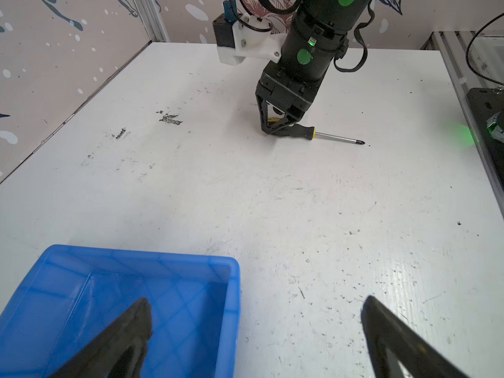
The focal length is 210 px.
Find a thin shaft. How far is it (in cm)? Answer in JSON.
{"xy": [319, 134], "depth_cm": 33.5}
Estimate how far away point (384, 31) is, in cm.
50.4
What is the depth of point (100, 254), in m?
0.199
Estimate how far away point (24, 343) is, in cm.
18.5
